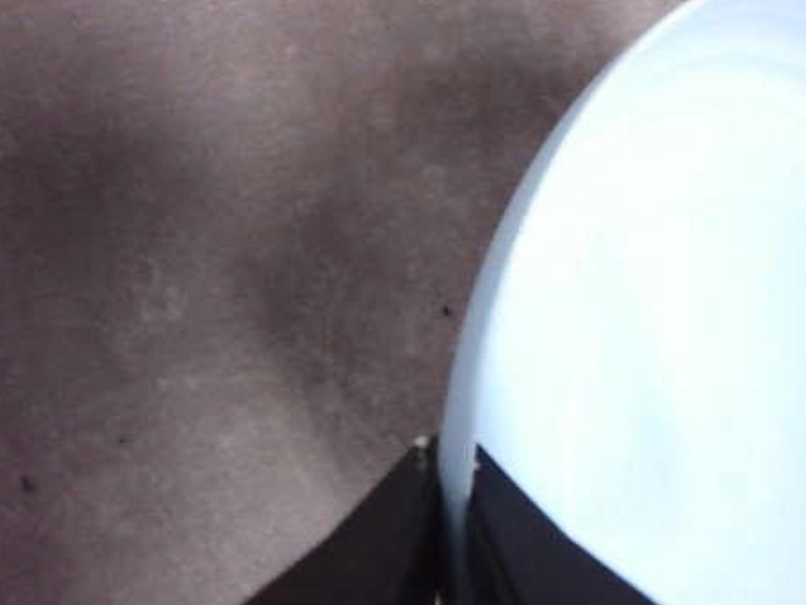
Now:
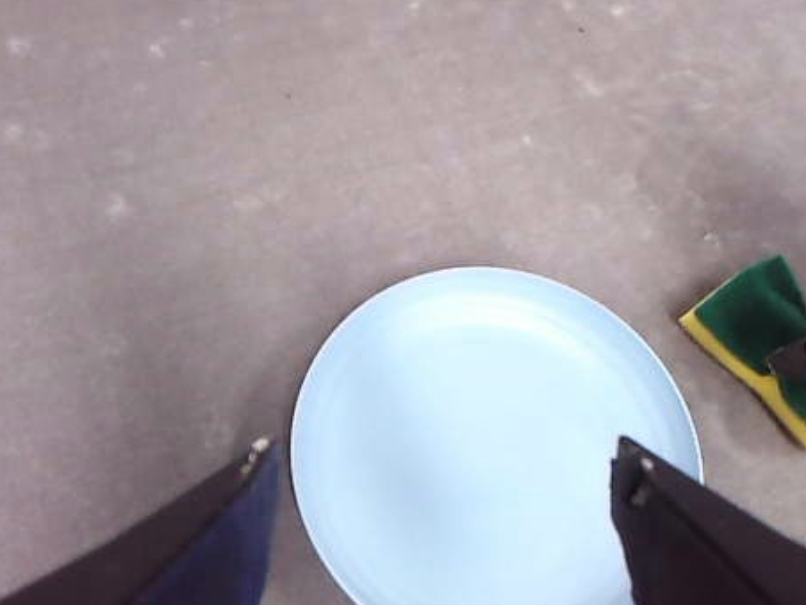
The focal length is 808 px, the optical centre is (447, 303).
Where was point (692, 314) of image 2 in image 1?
hidden
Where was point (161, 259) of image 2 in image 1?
[65, 8]
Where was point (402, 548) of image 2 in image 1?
hidden
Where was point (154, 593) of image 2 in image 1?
on the gripper
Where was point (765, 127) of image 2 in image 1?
out of view
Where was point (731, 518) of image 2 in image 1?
on the gripper
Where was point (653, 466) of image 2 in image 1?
on the gripper
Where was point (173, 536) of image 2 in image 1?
on the gripper
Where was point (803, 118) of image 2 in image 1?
out of view
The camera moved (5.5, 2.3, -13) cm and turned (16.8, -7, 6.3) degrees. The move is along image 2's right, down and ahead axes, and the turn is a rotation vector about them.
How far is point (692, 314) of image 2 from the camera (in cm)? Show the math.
In image 1: hidden, so can't triangulate
Depth ≈ 45.5 cm
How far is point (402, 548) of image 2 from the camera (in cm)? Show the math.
In image 1: hidden, so can't triangulate
Depth ≈ 37.8 cm
